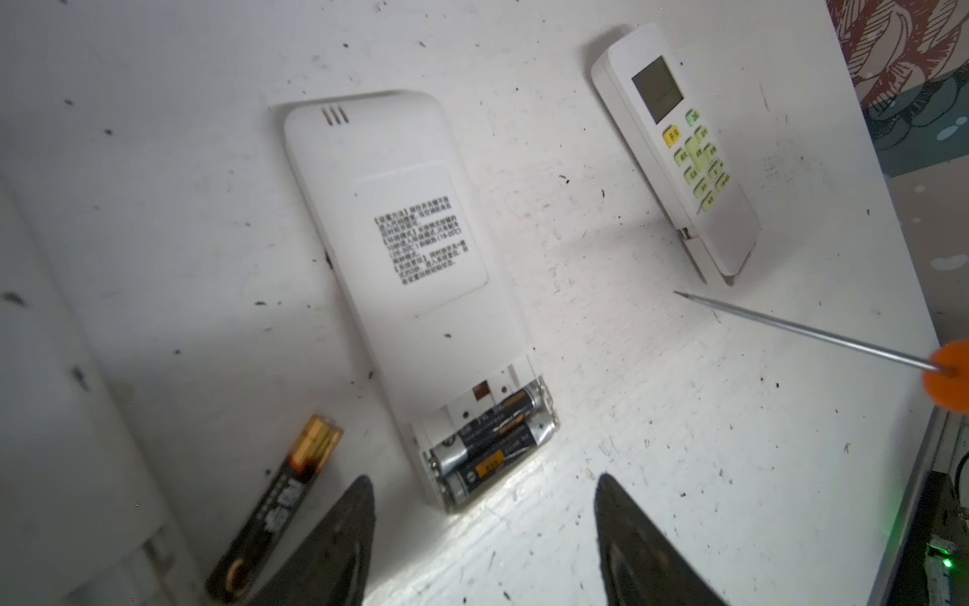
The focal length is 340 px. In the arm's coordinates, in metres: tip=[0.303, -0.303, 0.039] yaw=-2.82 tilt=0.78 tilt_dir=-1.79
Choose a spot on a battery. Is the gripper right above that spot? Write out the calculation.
Battery: pixel (533, 432)
Going straight down, the gripper lands at: (457, 477)
Error right in the image ≈ 0.028 m
Error up in the image ≈ 0.009 m
Image right, in the arm's axes = (cos(yaw), sin(yaw)) = (cos(-2.82), sin(-2.82)) = (-0.949, -0.316)
Image up, in the arm's axes = (-sin(yaw), cos(yaw)) = (0.316, -0.949)
Move = error right × image right + error up × image up = 0.028 × (-0.949, -0.316) + 0.009 × (0.316, -0.949) = (-0.024, -0.017) m
Target = tip + move = (0.303, -0.303) + (-0.024, -0.017) = (0.279, -0.320) m
Distance to move = √((-0.024)² + (-0.017)²) = 0.029 m
Lined up (within 0.02 m)? 0.029 ≥ 0.02, so no
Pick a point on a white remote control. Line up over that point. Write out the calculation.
White remote control: pixel (651, 99)
Going straight down, the gripper lands at: (457, 477)
Error right in the image ≈ 0.102 m
Error up in the image ≈ 0.155 m
Image right, in the arm's axes = (cos(yaw), sin(yaw)) = (cos(-2.82), sin(-2.82)) = (-0.949, -0.316)
Image up, in the arm's axes = (-sin(yaw), cos(yaw)) = (0.316, -0.949)
Move = error right × image right + error up × image up = 0.102 × (-0.949, -0.316) + 0.155 × (0.316, -0.949) = (-0.048, -0.179) m
Target = tip + move = (0.303, -0.303) + (-0.048, -0.179) = (0.255, -0.482) m
Distance to move = √((-0.048)² + (-0.179)²) = 0.185 m
Lined up before moving (within 0.02 m)? 0.185 ≥ 0.02, so no
